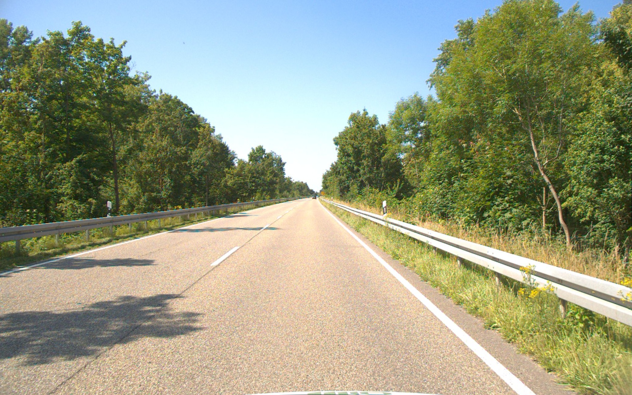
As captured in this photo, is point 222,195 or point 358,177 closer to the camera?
point 358,177

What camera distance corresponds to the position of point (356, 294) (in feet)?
27.5

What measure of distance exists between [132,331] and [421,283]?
5219 mm

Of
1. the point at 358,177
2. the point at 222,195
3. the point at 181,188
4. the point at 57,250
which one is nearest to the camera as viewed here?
the point at 57,250

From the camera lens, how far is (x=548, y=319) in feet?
17.9

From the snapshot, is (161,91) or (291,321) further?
(161,91)

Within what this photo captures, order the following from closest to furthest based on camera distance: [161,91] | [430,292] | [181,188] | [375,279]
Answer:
[430,292] < [375,279] < [181,188] < [161,91]

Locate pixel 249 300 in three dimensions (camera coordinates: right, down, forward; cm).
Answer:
(-107, 150, 789)

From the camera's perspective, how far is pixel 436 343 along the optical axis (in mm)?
5703

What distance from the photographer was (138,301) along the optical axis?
774cm

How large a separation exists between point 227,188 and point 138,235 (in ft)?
168

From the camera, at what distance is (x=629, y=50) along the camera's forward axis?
490 inches

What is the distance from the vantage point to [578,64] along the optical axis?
1491 cm

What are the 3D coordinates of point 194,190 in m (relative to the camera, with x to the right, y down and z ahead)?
(-11.87, -0.31, 49.72)

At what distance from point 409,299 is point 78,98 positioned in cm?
3271

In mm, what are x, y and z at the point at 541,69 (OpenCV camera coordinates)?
(5976, -3224, 14409)

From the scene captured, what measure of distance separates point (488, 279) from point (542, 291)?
2803 mm

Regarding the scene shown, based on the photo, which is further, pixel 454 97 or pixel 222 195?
pixel 222 195

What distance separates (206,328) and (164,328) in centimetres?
48

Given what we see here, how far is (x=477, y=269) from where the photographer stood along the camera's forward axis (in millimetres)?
9116

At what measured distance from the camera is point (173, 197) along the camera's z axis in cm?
4253

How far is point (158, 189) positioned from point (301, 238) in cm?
2687

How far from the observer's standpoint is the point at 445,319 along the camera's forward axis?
6747 millimetres
